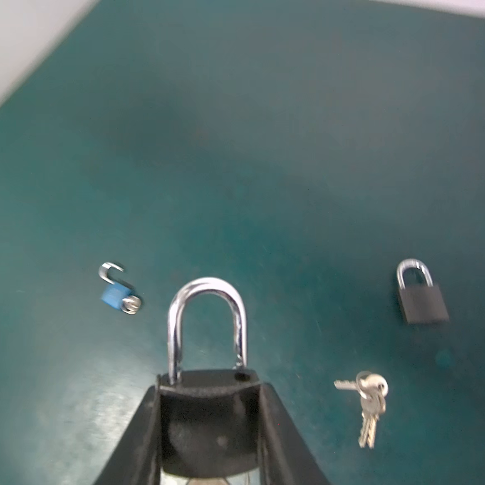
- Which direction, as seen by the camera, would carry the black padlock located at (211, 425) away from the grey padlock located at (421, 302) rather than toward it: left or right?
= left
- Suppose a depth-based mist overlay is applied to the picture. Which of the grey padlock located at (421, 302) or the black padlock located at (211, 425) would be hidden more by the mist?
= the grey padlock
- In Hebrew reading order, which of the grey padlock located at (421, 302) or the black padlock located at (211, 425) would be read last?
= the black padlock
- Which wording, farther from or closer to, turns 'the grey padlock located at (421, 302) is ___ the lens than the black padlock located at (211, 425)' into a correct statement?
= farther from
